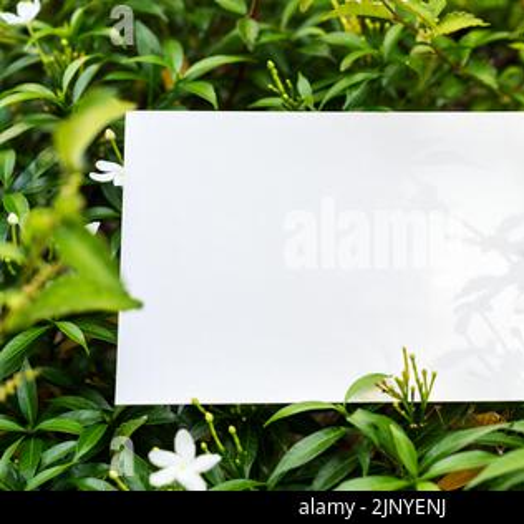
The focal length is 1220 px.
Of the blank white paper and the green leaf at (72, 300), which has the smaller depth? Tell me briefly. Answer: The green leaf, I think.
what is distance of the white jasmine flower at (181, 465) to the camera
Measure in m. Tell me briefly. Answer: It's 0.551 m away.
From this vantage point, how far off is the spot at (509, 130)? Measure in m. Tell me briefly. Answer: 0.624 m from the camera.
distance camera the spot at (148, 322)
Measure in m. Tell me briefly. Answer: About 0.595 m from the camera.
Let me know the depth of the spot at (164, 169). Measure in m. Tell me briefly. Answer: About 0.613 m from the camera.
